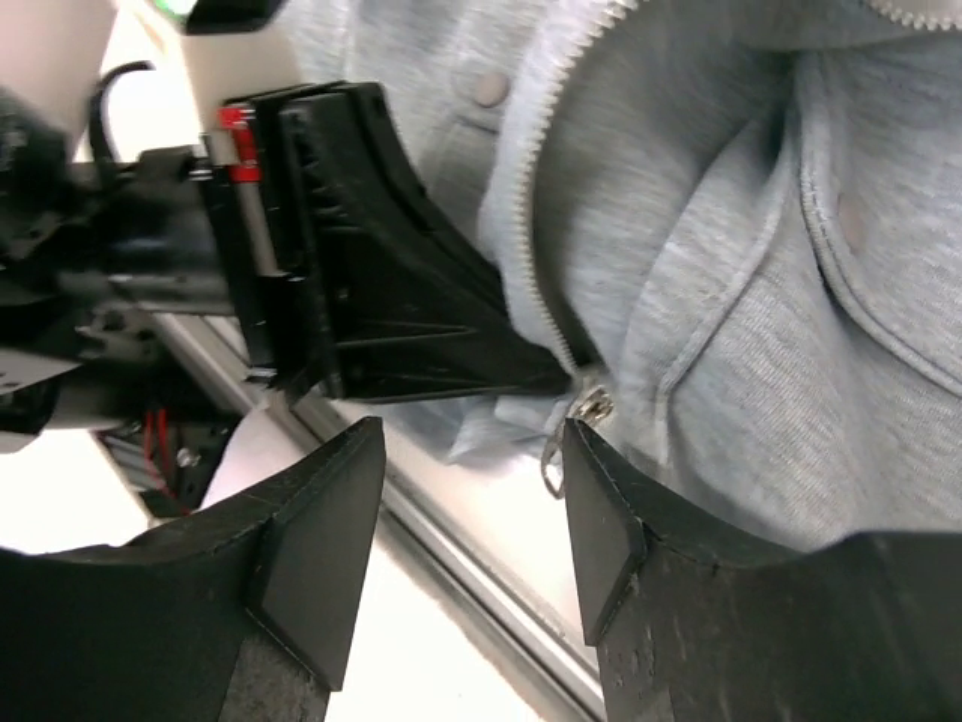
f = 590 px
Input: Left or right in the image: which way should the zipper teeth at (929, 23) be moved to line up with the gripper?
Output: Left.
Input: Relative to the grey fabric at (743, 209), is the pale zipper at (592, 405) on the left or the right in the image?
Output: Left.
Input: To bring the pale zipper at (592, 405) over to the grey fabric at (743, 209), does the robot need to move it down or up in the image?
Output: Up.
